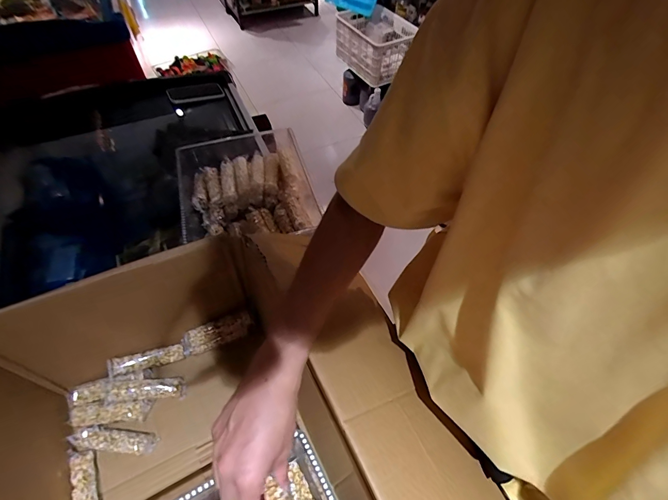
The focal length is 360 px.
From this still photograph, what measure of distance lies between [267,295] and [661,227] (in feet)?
1.420

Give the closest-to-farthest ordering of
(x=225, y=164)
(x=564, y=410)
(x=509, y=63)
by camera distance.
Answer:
(x=509, y=63) → (x=564, y=410) → (x=225, y=164)

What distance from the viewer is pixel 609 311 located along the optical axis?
0.220m

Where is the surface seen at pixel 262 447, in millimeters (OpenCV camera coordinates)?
(-65, 180, 327)

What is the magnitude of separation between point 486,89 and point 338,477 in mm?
483

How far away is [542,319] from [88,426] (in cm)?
62.5

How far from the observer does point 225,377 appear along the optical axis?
59.3cm

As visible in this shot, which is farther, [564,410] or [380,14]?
[380,14]

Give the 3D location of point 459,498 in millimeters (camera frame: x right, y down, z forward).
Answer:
(127, 252, 364)

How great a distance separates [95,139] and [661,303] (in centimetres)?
160.5

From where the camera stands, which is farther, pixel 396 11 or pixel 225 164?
pixel 396 11

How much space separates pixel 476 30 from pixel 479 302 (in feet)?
0.653

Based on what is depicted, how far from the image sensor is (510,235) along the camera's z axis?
0.247 meters

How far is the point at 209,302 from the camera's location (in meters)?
0.569

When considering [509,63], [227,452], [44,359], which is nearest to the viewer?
[509,63]

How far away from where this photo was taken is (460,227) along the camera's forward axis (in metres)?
0.282

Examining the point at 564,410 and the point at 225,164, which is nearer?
the point at 564,410

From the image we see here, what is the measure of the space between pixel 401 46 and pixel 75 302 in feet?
7.670

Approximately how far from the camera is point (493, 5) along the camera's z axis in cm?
21.5

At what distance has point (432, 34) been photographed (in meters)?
0.251

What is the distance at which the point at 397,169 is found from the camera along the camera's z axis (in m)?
0.305

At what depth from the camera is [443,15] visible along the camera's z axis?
0.798ft

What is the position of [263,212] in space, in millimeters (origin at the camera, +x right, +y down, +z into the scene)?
(-145, -77, 735)
